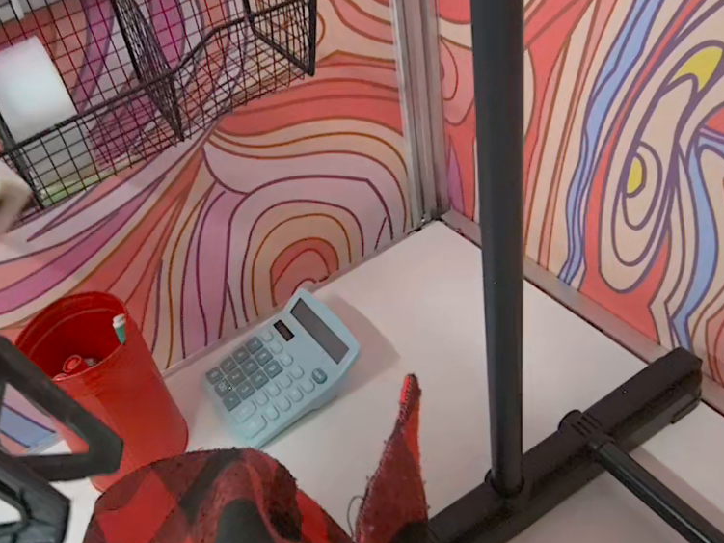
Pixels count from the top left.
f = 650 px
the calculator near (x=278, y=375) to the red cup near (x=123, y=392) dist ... 16.4cm
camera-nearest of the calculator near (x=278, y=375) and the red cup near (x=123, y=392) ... the red cup
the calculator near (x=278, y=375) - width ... 14.6cm
